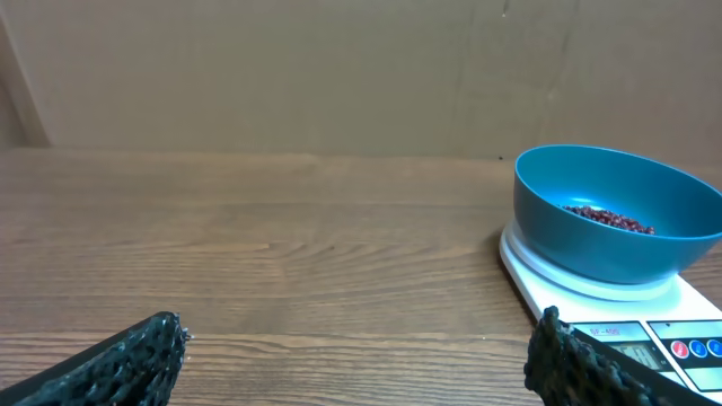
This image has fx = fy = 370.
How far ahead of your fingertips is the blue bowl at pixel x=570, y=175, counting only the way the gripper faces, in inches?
12.0 in
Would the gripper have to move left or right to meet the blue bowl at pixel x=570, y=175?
right
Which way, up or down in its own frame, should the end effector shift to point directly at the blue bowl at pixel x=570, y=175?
down
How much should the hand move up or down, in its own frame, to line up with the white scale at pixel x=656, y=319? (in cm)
down: 14.2 cm
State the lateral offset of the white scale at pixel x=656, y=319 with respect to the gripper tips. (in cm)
right: 24.0 cm
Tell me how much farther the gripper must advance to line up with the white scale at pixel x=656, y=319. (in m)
0.153 m
